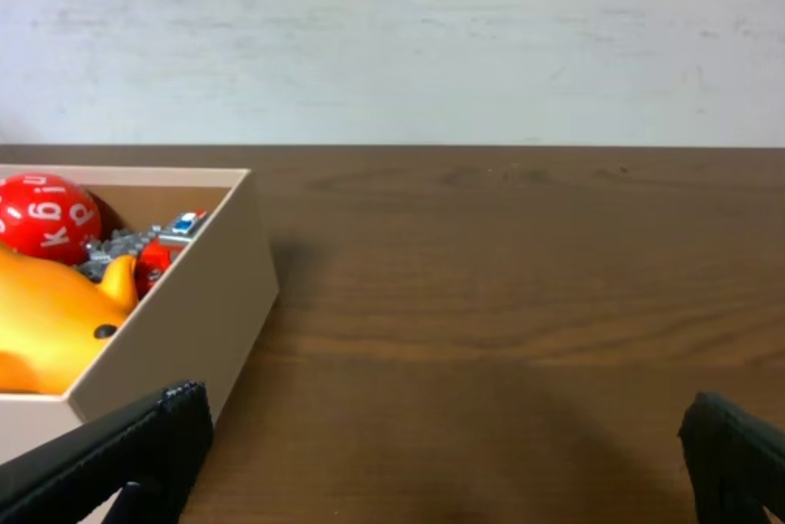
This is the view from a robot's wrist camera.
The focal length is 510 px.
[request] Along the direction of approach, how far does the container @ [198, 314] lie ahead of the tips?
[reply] Roughly 6.2 in ahead of the tips.
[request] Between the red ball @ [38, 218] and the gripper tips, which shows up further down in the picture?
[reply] In the picture, the gripper tips appear further down.
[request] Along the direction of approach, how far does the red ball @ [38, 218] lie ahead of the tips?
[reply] Roughly 8.1 in ahead of the tips.
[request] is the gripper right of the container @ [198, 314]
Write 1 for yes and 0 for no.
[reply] 1
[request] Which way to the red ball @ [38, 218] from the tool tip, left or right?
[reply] Looks like left.
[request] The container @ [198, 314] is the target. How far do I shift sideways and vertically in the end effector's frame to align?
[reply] It's 5.2 in left and 3.0 in down.
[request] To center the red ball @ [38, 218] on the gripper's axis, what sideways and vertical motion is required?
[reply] It's 9.7 in left and 1.6 in down.
